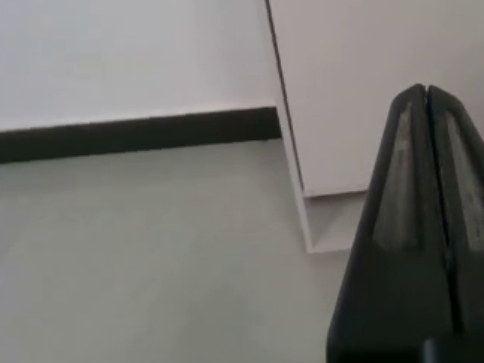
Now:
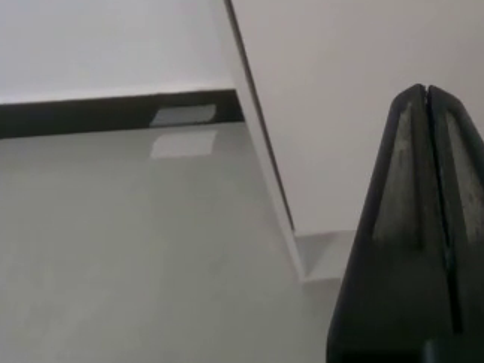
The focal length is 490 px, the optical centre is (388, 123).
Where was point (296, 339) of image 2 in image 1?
[304, 298]
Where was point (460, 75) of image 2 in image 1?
[421, 46]
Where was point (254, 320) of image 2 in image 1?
[268, 285]
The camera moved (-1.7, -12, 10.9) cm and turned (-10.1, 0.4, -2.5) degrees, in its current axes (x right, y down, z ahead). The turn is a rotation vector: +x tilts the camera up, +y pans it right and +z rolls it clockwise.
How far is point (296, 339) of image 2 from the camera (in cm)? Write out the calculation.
Match in image 1: (304, 298)
Lens distortion: small
Without the rotation = (304, 298) rotated by (10.1, -0.4, 2.5) degrees = (299, 202)
Shift in y = 202 - 339 = -137 px
Pixels from centre = 202 - 123 = 79 px
Depth = (focal length × move down - pixels from centre × move ahead) / shift = (490 × (-12) - 79 × 10.9) / (-137) = (-5880 - 861.1) / (-137) = -6741.1 / (-137) = 49.2 cm
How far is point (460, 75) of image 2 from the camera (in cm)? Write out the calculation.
Match in image 1: (421, 46)
Lens distortion: small
Without the rotation = (421, 46) rotated by (10.1, -0.4, 2.5) degrees = (424, -44)
Shift in y = -44 - 75 = -119 px
Pixels from centre = -44 - 123 = -167 px
Depth = (focal length × move down - pixels from centre × move ahead) / shift = (490 × (-12) - (-167) × 10.9) / (-119) = (-5880 - (-1820.3)) / (-119) = -4059.7 / (-119) = 34.1 cm
